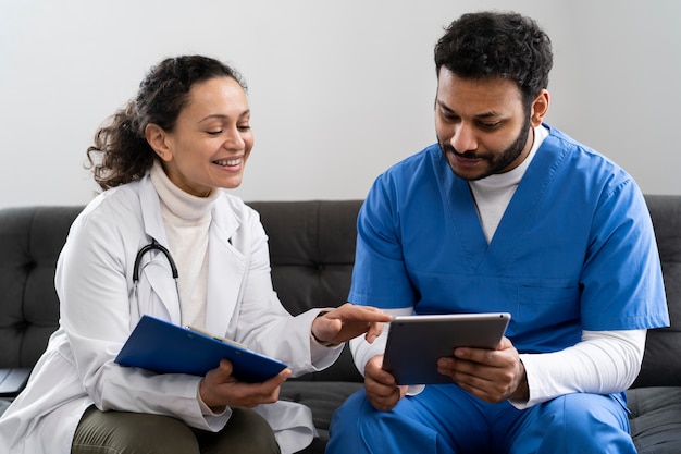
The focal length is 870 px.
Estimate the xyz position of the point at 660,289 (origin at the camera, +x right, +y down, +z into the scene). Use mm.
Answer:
(656, 127, 1775)

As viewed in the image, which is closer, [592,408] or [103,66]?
[592,408]

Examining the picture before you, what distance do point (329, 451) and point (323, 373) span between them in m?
0.61

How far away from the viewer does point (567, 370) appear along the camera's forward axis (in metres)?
1.63

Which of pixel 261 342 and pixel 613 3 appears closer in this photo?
pixel 261 342

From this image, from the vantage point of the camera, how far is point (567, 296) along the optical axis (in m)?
1.78

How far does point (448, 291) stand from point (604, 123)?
45.1 inches

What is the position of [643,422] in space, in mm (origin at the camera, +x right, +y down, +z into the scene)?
(684, 442, 1957)

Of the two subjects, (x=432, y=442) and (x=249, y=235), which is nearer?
(x=432, y=442)

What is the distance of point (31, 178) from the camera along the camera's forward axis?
2789mm

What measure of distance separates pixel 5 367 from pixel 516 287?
142 cm

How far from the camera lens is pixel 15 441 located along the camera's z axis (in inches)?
68.3

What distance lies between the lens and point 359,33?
8.82 feet

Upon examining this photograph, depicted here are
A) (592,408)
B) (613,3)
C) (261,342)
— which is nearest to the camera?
(592,408)

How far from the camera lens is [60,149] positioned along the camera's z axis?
2779 mm

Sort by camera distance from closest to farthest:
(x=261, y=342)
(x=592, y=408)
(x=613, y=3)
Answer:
1. (x=592, y=408)
2. (x=261, y=342)
3. (x=613, y=3)

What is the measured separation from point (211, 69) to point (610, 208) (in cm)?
90

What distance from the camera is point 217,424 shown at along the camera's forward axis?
5.50 ft

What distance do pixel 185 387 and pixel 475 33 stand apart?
2.94 ft

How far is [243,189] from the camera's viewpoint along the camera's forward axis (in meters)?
2.77

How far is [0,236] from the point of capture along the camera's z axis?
2.41 metres

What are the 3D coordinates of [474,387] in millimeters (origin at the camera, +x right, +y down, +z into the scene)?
(248, 295, 1600)

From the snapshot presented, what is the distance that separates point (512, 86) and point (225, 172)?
0.63 m
